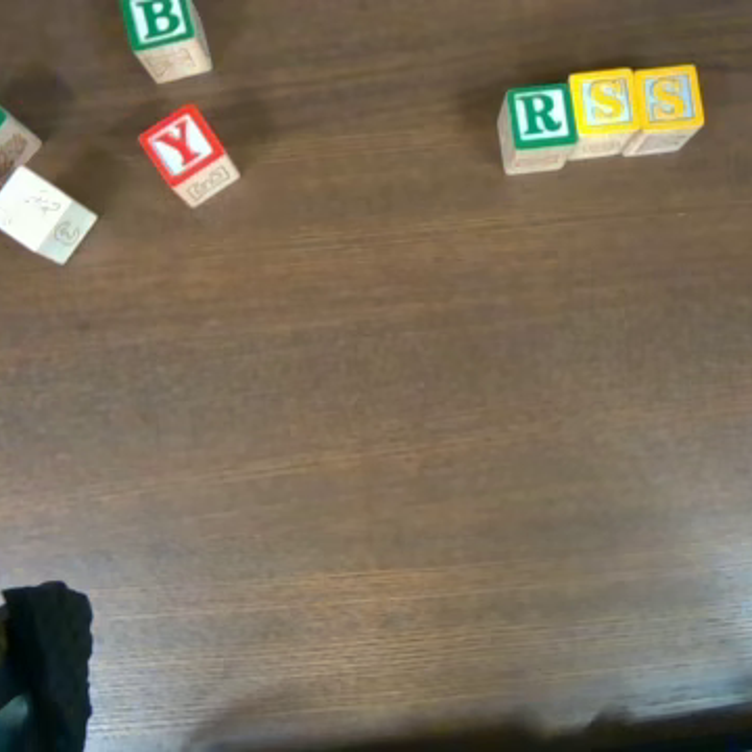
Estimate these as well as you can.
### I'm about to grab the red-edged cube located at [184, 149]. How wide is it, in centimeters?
2.9

